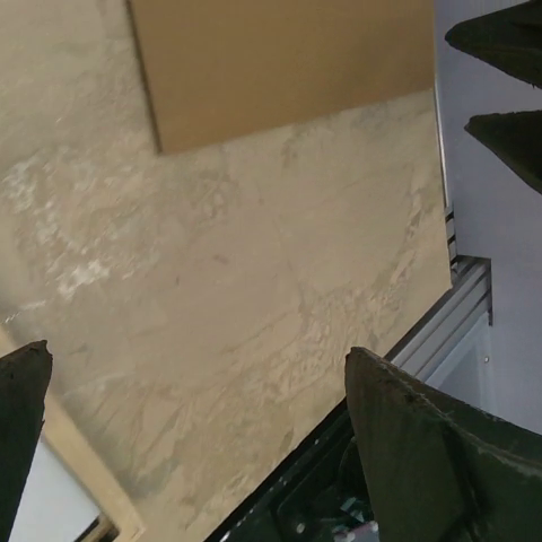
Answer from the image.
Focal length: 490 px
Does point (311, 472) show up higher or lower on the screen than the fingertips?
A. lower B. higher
A
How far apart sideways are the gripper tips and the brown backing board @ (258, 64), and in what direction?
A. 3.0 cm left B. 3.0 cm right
B
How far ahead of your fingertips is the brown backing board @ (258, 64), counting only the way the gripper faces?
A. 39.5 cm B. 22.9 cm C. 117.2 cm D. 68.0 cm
B
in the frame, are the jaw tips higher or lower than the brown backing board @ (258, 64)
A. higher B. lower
B
